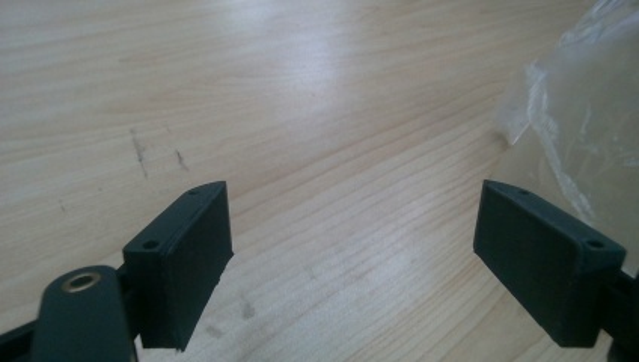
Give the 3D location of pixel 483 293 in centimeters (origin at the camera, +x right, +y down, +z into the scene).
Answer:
(8.6, 5.9, 17.0)

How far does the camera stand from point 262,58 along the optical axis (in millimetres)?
270

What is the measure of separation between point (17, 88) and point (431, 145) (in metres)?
0.288

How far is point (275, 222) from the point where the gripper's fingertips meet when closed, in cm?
7.9

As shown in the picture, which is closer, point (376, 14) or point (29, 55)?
point (29, 55)

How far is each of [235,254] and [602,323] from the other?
0.143m

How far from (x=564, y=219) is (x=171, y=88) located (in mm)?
243

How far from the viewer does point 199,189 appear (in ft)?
0.306

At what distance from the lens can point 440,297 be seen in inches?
6.53

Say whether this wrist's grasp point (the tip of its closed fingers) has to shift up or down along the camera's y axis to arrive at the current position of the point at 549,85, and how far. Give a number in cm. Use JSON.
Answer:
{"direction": "up", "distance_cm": 4.7}

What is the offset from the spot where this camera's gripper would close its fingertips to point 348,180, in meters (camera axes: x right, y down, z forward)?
(0.009, -0.007, 0.092)

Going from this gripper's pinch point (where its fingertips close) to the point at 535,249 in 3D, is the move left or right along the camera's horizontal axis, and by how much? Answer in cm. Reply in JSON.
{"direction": "right", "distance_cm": 4.0}

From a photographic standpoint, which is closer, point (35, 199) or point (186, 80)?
point (35, 199)

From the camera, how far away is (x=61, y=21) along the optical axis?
0.272 metres

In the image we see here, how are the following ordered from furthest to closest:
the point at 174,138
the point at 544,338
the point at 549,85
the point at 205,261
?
the point at 174,138 → the point at 544,338 → the point at 549,85 → the point at 205,261

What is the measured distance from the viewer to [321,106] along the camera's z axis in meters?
0.242

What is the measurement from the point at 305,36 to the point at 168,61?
11.9 cm

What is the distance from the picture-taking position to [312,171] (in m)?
0.205

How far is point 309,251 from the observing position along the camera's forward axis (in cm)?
17.3

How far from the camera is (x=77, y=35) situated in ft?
0.866

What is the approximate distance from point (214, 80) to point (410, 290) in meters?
0.199

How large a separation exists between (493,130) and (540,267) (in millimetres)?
202

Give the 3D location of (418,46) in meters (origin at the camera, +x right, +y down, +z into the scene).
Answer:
(0.095, -0.127, 0.307)

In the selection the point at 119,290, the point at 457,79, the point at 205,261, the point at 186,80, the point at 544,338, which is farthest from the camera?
the point at 457,79

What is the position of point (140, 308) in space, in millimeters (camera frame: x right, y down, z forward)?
(-36, 26, 66)

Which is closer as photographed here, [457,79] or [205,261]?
[205,261]

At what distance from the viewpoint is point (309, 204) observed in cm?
19.1
